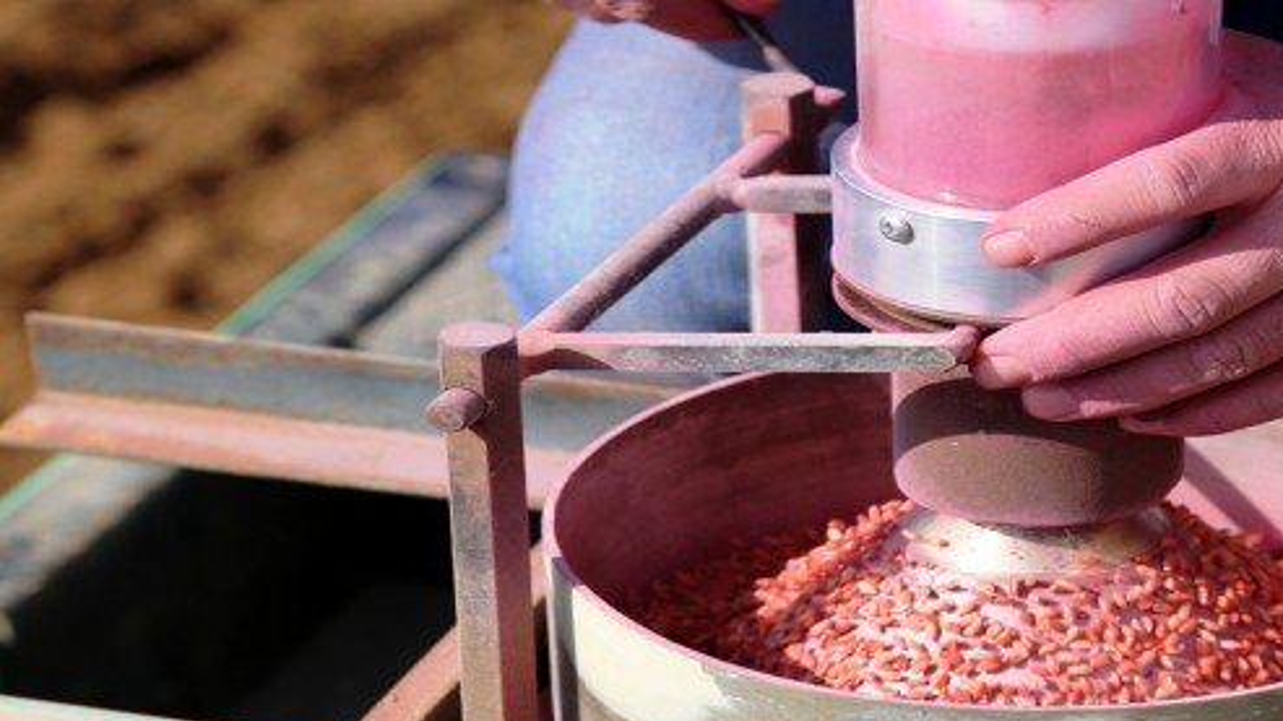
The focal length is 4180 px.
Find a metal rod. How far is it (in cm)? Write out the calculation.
Position in the image: (750, 350)
Opposite edges: (521, 350), (974, 350)
Size in the image = 974 - 521 = 453 px
True size ≈ 11.3 cm
Depth = focal length × true size / size in the image = 4180 × 11.3 / 453 = 104.3 cm
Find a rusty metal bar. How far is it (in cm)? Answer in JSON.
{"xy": [493, 558], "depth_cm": 107.9}
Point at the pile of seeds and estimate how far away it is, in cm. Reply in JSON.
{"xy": [1034, 625], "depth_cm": 110.4}
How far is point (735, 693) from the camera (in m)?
1.050
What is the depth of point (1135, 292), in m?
1.048
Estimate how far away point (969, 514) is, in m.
1.115
